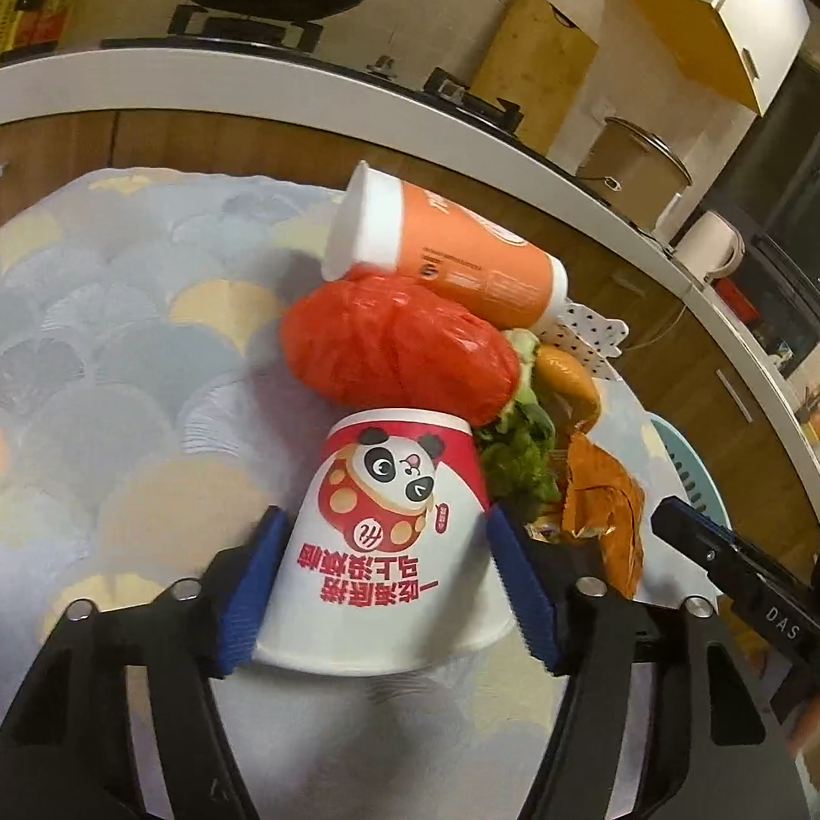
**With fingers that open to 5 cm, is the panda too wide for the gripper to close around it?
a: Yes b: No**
b

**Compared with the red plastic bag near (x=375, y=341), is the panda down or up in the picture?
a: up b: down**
b

